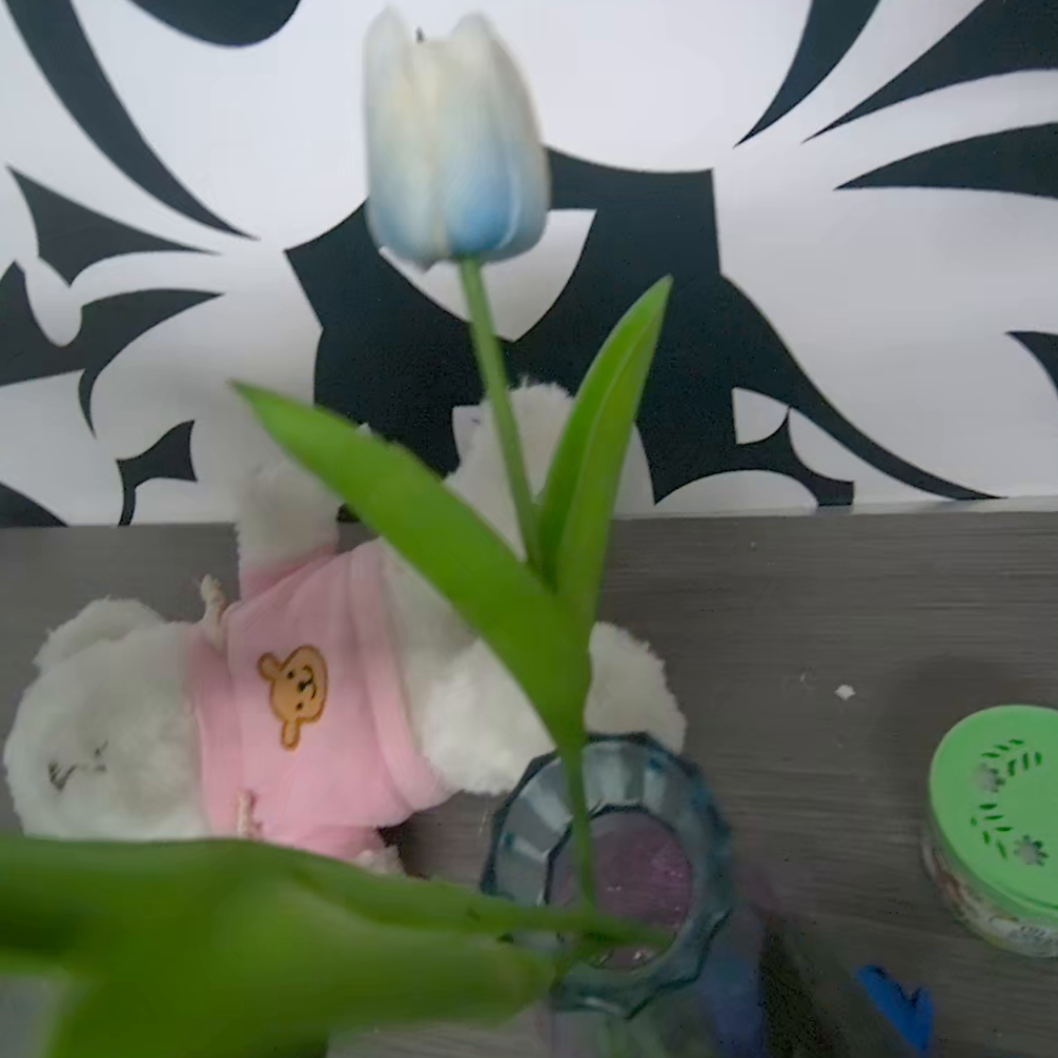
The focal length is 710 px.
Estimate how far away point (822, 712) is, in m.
0.324
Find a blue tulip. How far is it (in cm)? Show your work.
Pixel: (456, 148)
Endpoints: (365, 139), (539, 135)
Apparent size = √((539 − 365)² + (139 − 135)²) = 174 px
Real size ≈ 3.3 cm
Depth = focal length × real size ÷ apparent size = 710 × 3.3 ÷ 174 = 13.5 cm
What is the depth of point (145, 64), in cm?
32.4
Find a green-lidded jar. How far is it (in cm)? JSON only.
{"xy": [1045, 832], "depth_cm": 23.0}
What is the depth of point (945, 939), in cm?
25.9
